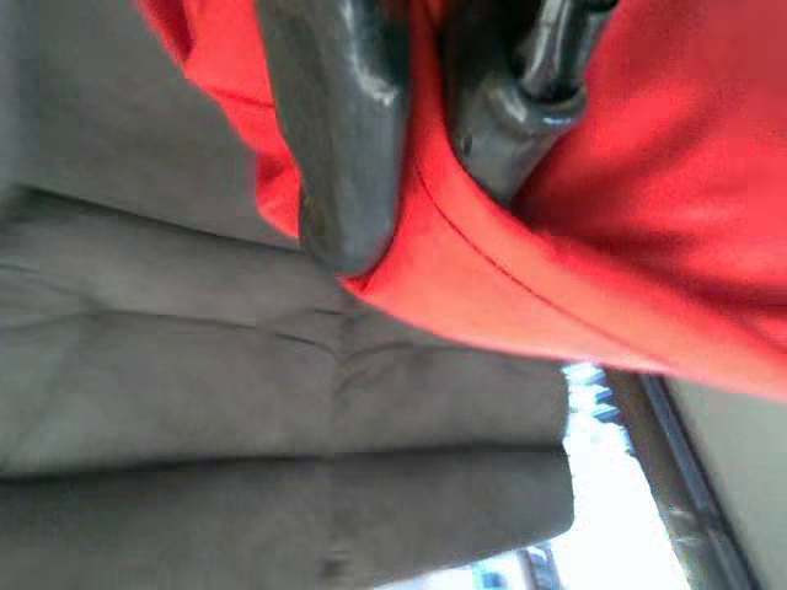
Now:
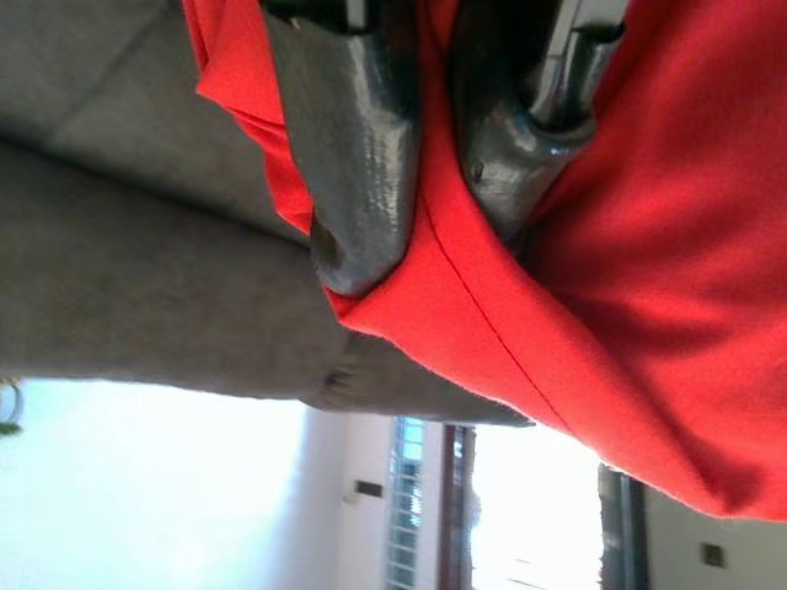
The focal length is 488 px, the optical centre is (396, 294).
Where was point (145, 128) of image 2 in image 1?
[136, 425]
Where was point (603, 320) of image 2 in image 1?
on the gripper
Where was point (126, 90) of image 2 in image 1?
[115, 404]
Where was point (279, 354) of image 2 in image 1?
[298, 569]
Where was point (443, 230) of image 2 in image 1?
moved
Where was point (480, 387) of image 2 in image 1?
on the gripper
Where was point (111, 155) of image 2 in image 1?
[114, 455]
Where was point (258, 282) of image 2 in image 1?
[260, 512]
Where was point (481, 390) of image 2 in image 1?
on the gripper
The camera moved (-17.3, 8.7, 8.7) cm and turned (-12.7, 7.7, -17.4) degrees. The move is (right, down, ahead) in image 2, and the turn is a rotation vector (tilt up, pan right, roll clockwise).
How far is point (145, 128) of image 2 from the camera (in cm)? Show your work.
In image 1: (136, 425)
Lens distortion: small
Corrected for the turn = (136, 425) rotated by (12.7, -7.7, 17.4) degrees = (37, 223)
Disparity in x = 37 − 145 = -108 px
Pixels from centre = 37 − 396 = -359 px
Depth = (focal length × move right − pixels from centre × move ahead) / disparity = (488 × (-17.3) − (-359) × 8.7) / (-108) = (-8442.4 − (-3123.3)) / (-108) = -5319.1 / (-108) = 49.3 cm
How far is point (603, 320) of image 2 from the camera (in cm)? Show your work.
In image 1: it moves with the camera, so can't triangulate
Estimated depth ≈ 8.1 cm
